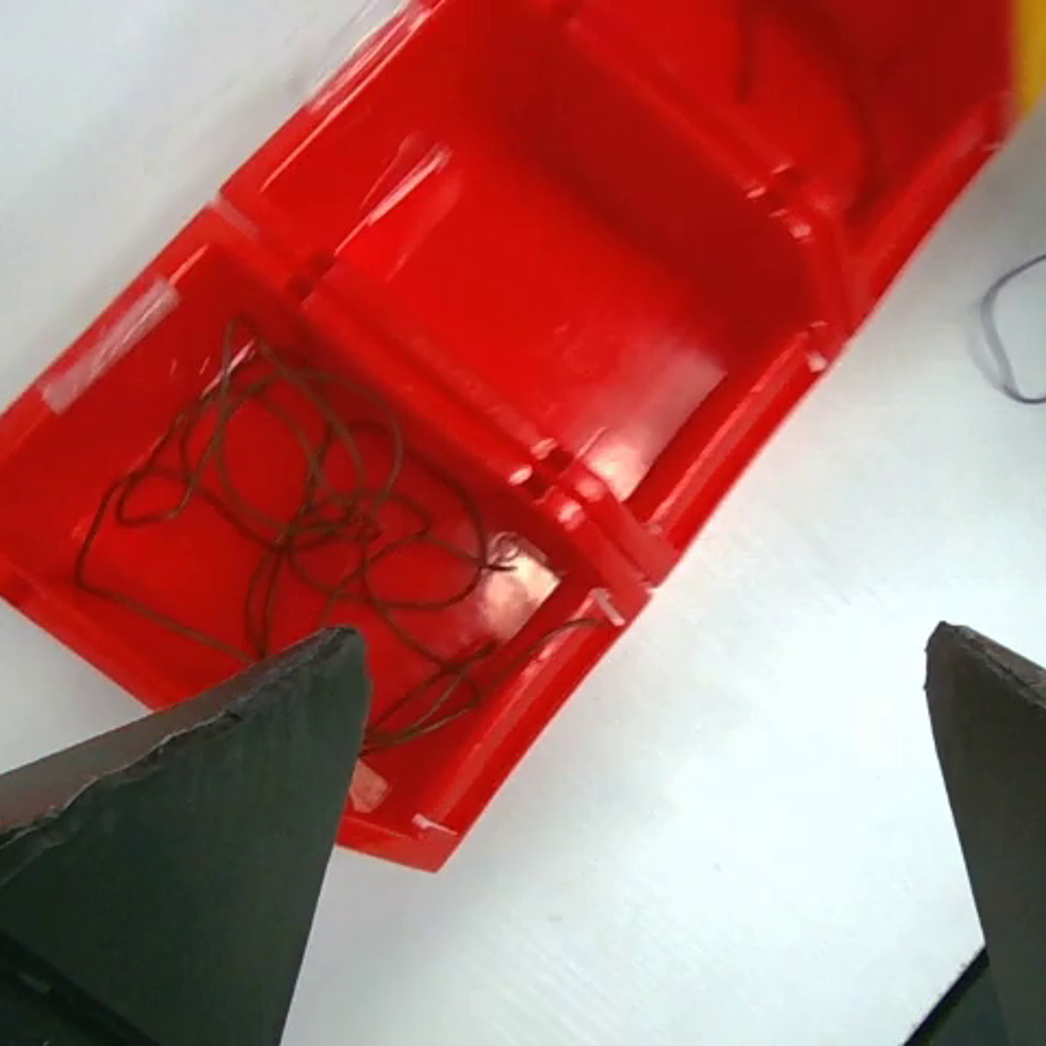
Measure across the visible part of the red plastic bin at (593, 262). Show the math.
True span ≈ 17.8 cm
Opposite edges: (359, 62), (773, 429)
Apparent span = √((773 - 359)² + (429 - 62)²) = 553 px
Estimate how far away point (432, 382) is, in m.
0.276
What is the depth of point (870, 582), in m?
0.386
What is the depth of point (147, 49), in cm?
34.4
